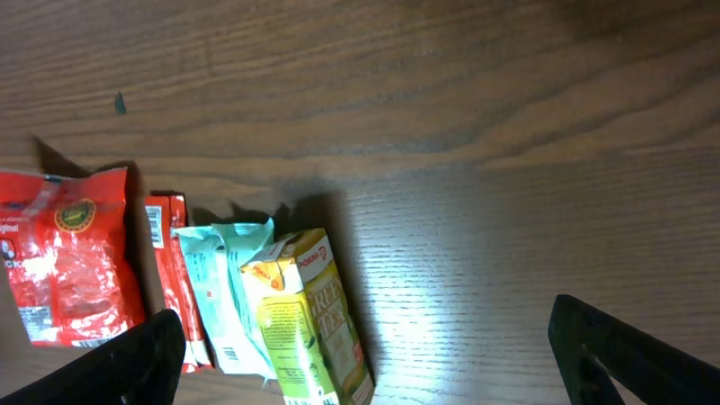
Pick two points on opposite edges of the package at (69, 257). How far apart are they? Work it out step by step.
Physical size ≈ 13.7 cm
Edges: (59, 177), (81, 345)
Apparent size = √((81 - 59)² + (345 - 177)²) = 169 px
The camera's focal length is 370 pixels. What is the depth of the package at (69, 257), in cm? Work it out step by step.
Distance = focal length · physical size / apparent size = 370 · 13.7 / 169 = 30.0 cm
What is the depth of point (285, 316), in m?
0.214
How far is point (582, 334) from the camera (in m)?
0.081
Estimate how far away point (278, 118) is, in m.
0.245
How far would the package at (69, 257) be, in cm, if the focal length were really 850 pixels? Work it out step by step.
Distance = focal length · physical size / apparent size = 850 · 13.7 / 169 = 68.9 cm
